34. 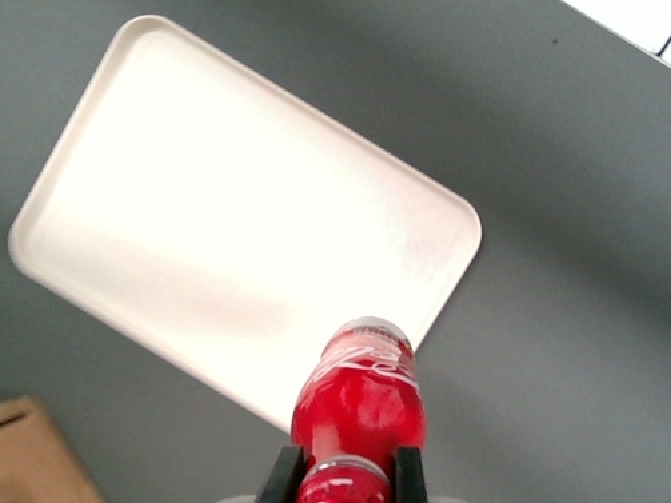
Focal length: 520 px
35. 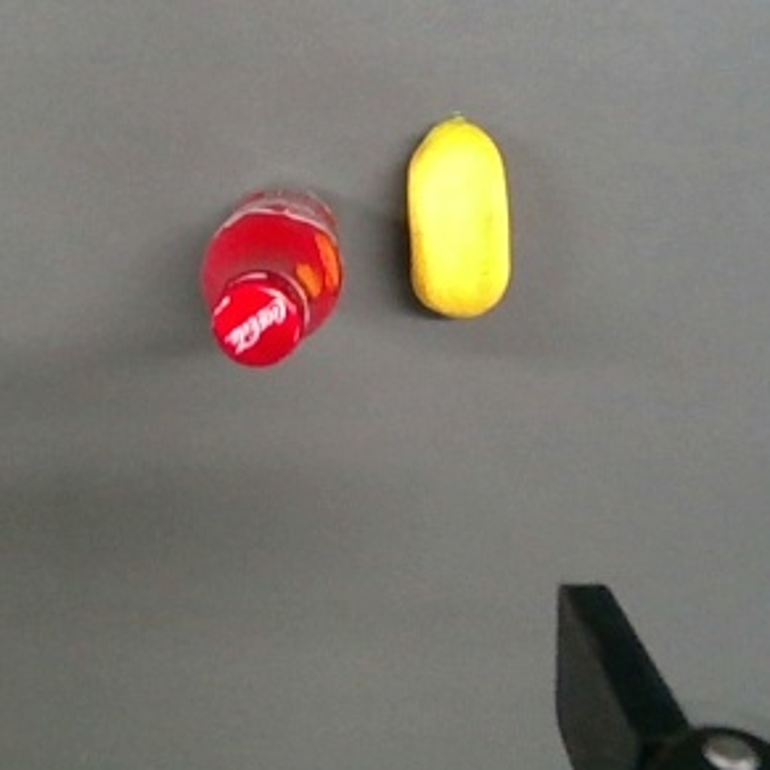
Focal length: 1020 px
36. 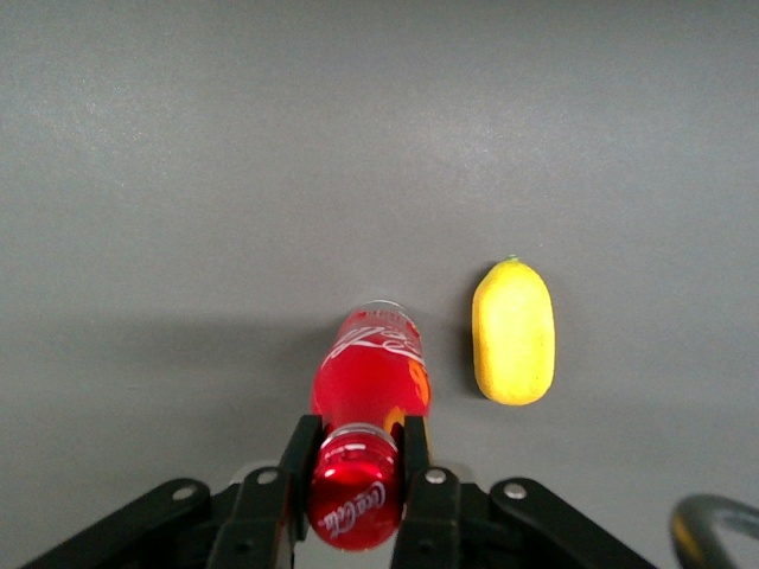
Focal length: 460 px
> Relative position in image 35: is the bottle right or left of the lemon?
left
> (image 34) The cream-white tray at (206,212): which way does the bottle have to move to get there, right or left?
left
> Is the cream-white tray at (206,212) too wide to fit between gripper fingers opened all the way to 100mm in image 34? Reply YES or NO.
YES
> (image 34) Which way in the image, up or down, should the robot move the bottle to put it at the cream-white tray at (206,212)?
up
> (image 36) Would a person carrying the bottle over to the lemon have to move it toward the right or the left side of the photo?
right
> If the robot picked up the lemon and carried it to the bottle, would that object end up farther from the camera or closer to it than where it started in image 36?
closer
